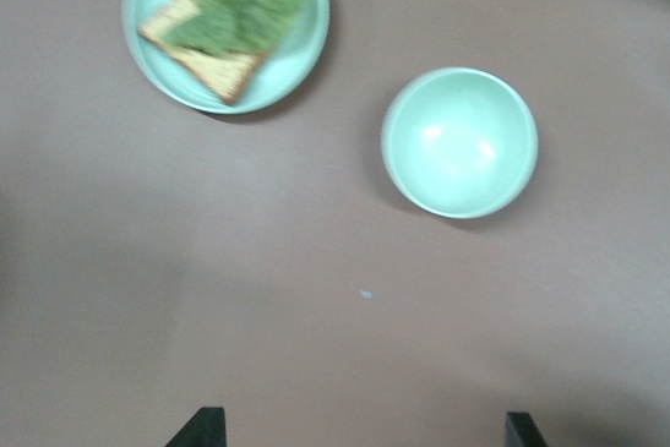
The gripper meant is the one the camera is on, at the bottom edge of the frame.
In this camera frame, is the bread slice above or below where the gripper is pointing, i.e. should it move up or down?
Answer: up
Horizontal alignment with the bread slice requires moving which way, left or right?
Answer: left
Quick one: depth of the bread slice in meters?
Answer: 0.464
